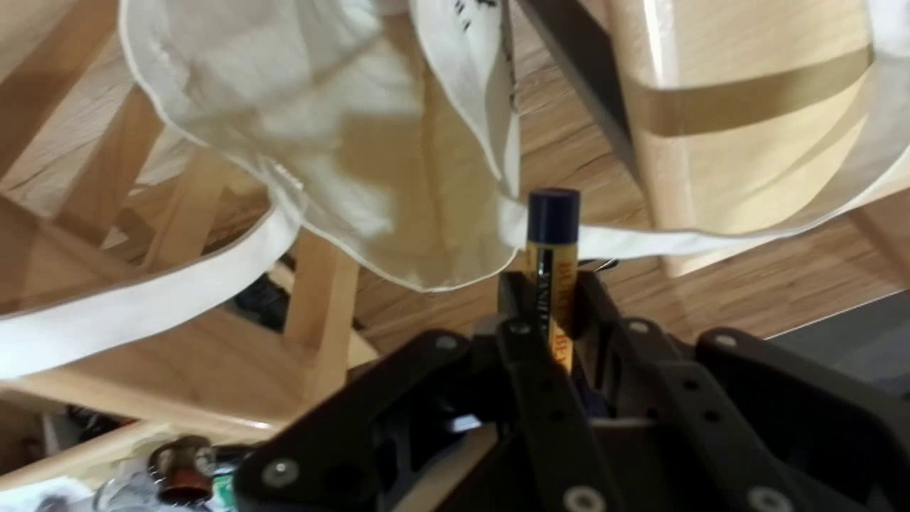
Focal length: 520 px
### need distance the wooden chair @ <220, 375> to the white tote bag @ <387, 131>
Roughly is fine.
21 centimeters

